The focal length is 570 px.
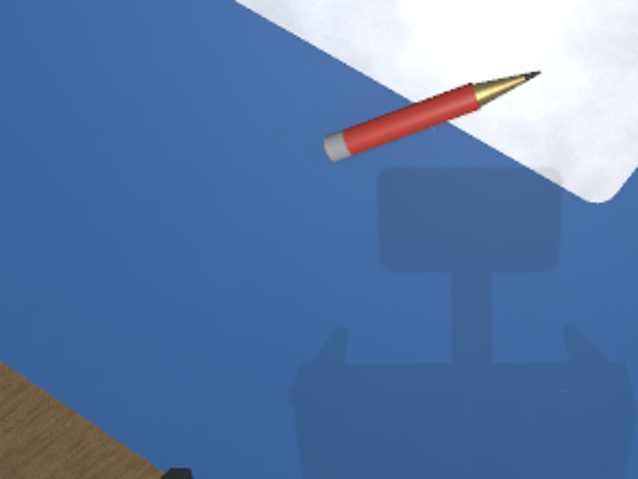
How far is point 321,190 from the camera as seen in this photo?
1.216 ft

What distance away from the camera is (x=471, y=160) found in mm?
340

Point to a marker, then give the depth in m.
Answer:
(419, 116), 0.317 m

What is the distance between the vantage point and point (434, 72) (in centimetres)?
31.8

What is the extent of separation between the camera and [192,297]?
43.0cm

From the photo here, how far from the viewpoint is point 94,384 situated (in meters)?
0.49

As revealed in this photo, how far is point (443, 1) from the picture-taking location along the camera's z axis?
0.978 ft
